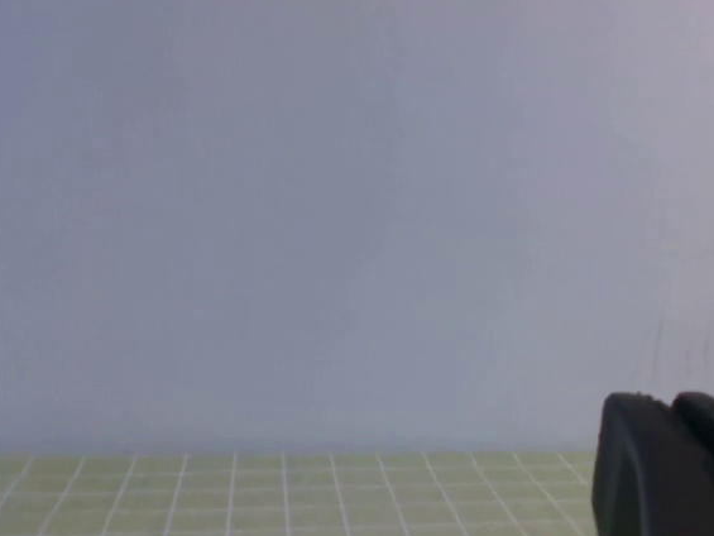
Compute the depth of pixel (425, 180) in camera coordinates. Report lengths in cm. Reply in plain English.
That's 71.4 centimetres.
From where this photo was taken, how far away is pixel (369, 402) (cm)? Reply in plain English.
That's 75.6 centimetres.
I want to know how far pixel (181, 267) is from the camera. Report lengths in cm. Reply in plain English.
Roughly 70.4 centimetres from the viewpoint.
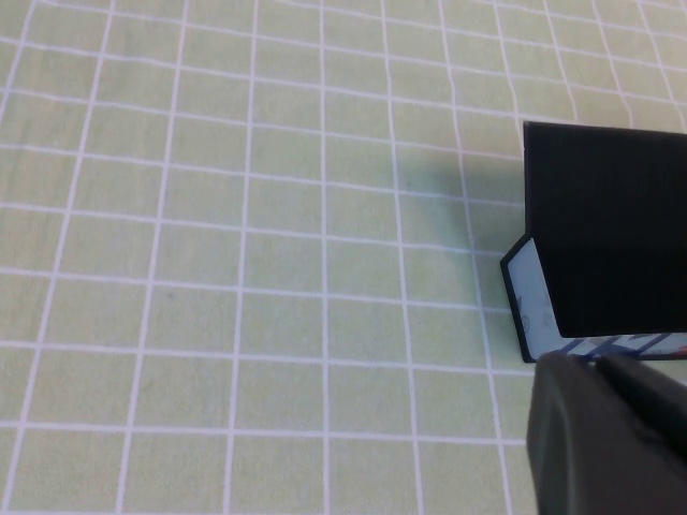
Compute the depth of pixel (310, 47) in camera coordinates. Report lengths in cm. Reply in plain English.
That's 46.0 centimetres.
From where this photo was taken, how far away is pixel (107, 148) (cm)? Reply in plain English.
That's 38.4 centimetres.
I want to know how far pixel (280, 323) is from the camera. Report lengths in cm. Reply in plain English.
Roughly 35.3 centimetres from the viewpoint.
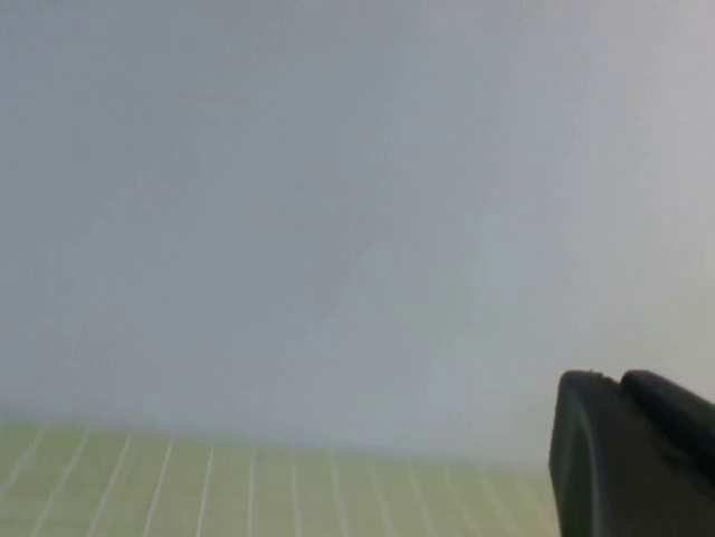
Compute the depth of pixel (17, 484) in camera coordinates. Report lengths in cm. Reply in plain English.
That's 66.0 centimetres.
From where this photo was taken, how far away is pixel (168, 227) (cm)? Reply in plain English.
That's 69.1 centimetres.
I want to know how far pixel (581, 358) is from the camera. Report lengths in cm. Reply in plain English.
Roughly 80.8 centimetres from the viewpoint.
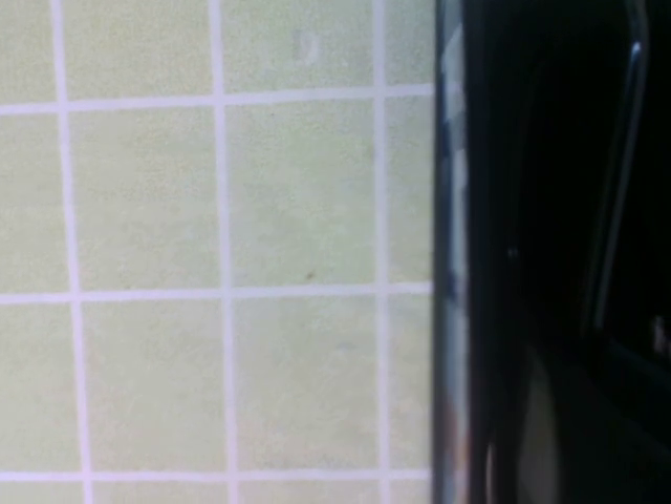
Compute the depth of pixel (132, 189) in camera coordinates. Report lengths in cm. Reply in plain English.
That's 16.0 centimetres.
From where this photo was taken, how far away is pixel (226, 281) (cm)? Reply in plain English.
That's 16.1 centimetres.
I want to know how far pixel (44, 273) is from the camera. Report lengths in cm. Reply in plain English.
Roughly 16.4 centimetres from the viewpoint.
